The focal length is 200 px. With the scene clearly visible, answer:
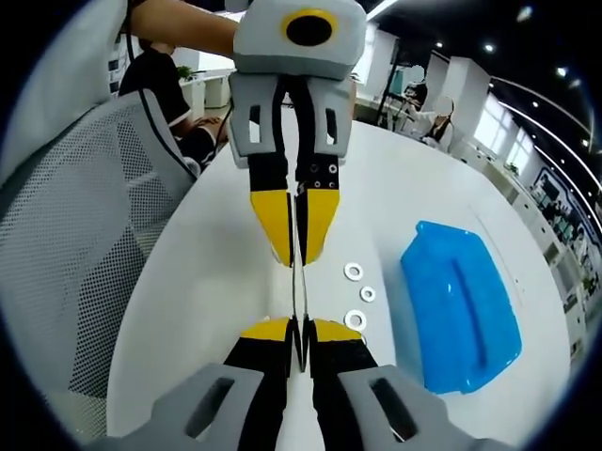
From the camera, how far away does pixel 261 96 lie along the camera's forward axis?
0.100 m

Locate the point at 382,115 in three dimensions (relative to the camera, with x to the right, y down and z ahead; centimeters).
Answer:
(89.7, -129.7, 183.9)

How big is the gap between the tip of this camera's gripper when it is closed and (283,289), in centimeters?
4.4

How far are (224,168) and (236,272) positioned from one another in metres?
0.185

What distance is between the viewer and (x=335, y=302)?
0.162 metres

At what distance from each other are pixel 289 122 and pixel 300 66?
45.3 cm

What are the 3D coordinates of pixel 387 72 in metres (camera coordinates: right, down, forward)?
(1.706, -3.184, 2.803)

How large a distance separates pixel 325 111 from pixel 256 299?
0.149 m

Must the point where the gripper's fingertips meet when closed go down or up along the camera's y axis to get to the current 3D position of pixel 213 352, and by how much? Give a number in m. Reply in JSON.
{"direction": "down", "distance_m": 0.027}

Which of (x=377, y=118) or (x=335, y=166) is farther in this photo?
(x=377, y=118)

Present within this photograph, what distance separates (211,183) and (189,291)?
160 mm

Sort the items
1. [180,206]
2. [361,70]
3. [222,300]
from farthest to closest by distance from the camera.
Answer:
[361,70], [180,206], [222,300]

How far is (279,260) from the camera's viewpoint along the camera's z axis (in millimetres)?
119

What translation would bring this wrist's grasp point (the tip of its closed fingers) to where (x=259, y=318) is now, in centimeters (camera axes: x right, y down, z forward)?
(-3.8, 0.7, 1.6)

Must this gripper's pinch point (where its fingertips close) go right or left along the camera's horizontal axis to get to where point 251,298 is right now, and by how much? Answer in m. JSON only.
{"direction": "left", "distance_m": 0.046}

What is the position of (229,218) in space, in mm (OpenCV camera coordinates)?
(-80, -13, 210)

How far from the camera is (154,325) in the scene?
11.4 cm

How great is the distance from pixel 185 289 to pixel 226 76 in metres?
4.312

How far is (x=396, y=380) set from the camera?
1.88 inches

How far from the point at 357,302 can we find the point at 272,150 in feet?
0.462

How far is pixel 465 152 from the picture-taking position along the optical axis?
2423 millimetres

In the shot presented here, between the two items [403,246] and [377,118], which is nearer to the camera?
[403,246]

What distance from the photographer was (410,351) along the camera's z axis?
13.3cm

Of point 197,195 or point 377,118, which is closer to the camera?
point 197,195

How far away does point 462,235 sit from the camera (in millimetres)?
184

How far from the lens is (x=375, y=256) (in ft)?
0.673

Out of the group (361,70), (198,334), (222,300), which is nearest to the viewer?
(198,334)
